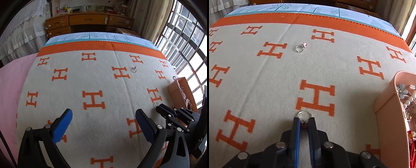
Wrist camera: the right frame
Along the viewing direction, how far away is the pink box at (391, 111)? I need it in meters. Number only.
0.109
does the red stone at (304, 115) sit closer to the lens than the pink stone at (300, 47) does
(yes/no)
yes
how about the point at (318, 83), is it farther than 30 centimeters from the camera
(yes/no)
no
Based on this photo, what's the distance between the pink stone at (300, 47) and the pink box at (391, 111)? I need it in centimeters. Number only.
17.4
